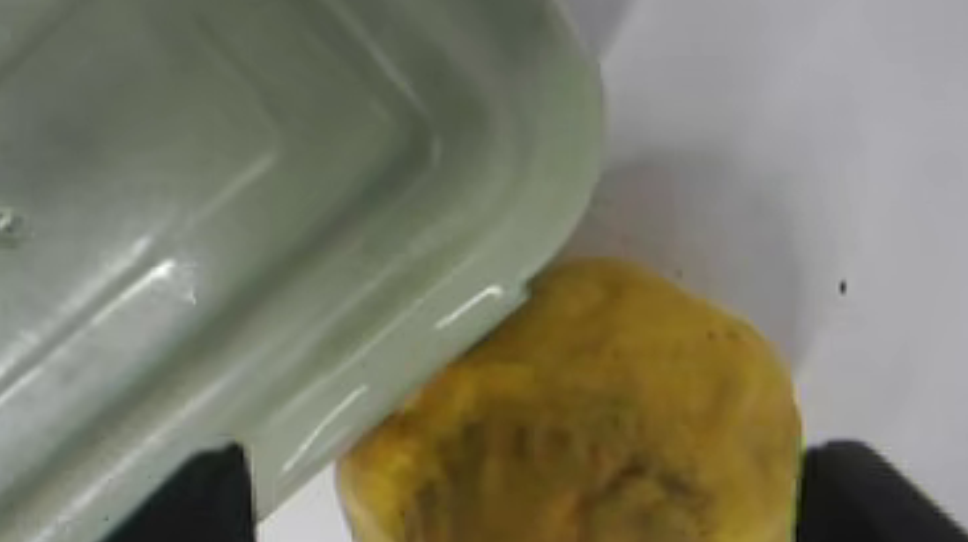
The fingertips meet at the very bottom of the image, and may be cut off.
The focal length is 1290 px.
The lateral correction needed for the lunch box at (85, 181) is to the left.
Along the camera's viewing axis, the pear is 0.186 metres out.
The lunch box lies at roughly 0.177 metres from the camera.
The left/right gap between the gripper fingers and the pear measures 0.010 metres to the right.
